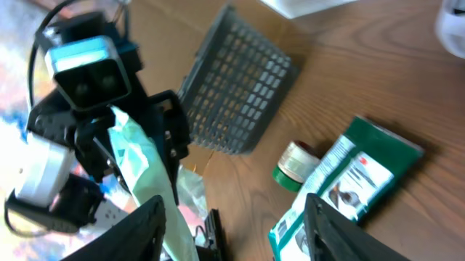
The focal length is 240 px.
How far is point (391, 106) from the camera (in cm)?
37.1
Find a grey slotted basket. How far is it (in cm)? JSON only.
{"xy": [240, 80], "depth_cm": 65.0}
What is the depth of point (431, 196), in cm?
27.4
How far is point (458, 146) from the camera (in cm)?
27.2
